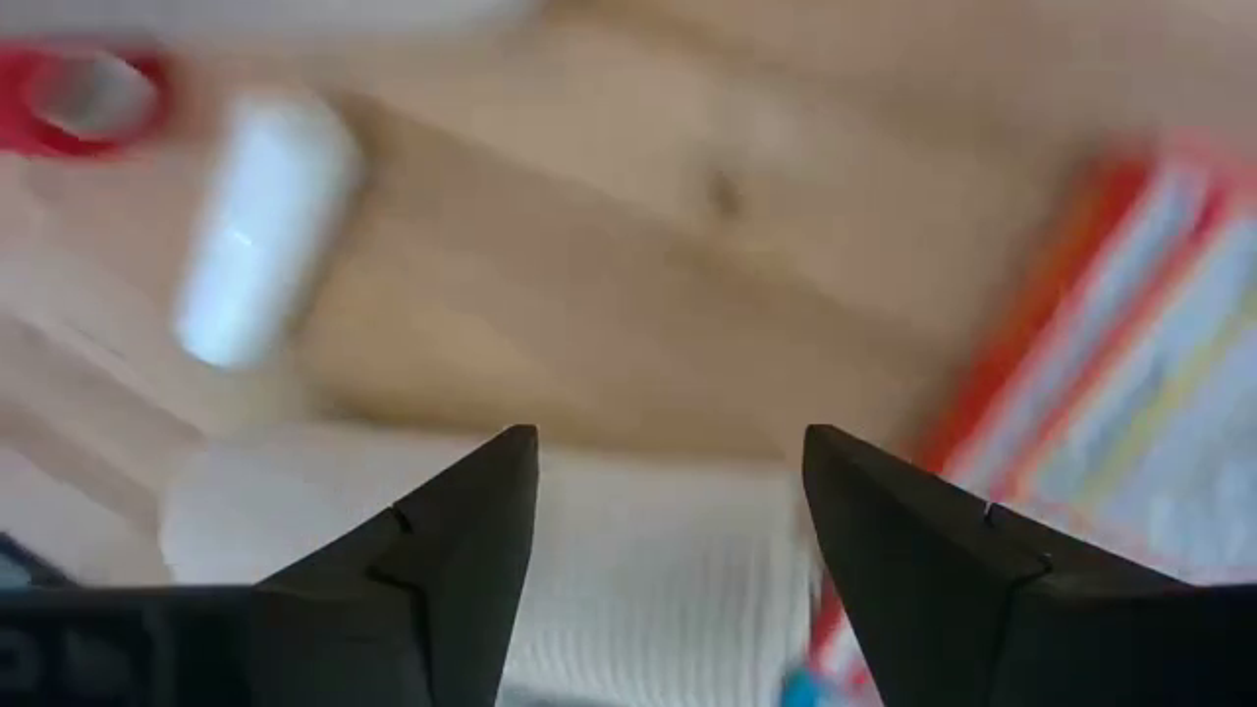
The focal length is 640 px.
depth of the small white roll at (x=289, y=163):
14.8 cm
